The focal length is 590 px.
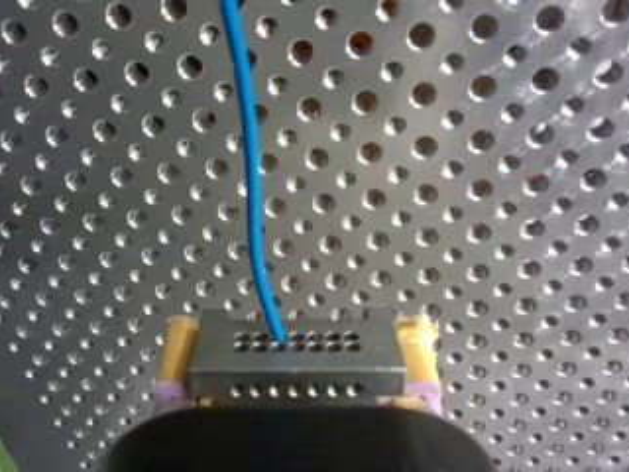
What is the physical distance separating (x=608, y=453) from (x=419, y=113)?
0.215m

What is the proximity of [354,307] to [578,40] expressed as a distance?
0.136 metres

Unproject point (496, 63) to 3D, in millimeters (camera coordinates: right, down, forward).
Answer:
(61, -57, 203)

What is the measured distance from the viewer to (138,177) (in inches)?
9.35

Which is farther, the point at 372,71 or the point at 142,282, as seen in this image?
the point at 142,282

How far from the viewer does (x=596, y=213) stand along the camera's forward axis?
9.14 inches

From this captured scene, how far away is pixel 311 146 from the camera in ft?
0.737

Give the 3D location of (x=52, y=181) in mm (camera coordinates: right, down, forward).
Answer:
(-108, -22, 241)

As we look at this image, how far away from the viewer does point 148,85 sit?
215 millimetres

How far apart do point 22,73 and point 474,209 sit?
0.178 metres

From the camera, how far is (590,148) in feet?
0.714

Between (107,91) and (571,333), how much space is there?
222 millimetres

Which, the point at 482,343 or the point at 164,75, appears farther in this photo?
the point at 482,343

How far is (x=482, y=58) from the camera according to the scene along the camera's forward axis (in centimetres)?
20.2

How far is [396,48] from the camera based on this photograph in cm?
20.2

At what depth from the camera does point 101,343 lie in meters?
0.293

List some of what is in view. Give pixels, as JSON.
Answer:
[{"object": "connector", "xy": [299, 358]}]

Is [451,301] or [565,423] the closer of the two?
[451,301]
